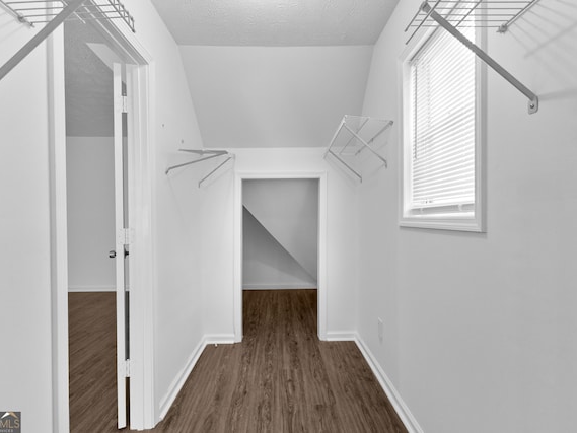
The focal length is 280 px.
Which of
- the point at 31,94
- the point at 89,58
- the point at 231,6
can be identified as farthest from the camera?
the point at 89,58

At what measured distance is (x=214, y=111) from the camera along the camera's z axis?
8.23 ft

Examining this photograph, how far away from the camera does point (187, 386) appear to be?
79.1 inches

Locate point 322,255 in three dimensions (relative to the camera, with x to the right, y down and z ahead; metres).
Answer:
(0.34, 0.38, 2.81)

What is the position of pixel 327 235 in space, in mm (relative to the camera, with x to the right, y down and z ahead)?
(379, 191, 2820)

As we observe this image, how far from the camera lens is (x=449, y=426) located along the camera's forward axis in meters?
1.24

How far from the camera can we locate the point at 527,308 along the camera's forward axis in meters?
0.85

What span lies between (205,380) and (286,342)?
869mm

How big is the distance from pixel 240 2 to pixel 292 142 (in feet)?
4.16

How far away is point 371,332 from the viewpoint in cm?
232

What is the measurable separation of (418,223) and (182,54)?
2.08 m

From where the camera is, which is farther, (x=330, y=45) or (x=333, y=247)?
(x=333, y=247)

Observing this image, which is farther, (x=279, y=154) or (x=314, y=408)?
(x=279, y=154)

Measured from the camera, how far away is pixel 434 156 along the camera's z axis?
147 centimetres

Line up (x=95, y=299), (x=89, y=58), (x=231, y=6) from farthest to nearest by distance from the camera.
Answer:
(x=95, y=299) → (x=89, y=58) → (x=231, y=6)

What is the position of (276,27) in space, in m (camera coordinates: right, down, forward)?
(-0.08, -1.29, 1.93)

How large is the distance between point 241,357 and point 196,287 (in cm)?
72

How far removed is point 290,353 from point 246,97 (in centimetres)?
226

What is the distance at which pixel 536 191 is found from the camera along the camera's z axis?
82cm

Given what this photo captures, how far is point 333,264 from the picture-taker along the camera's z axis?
111 inches

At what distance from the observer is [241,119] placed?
2.58m

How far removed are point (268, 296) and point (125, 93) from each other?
132 inches

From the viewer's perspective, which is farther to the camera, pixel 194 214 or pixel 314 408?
pixel 194 214
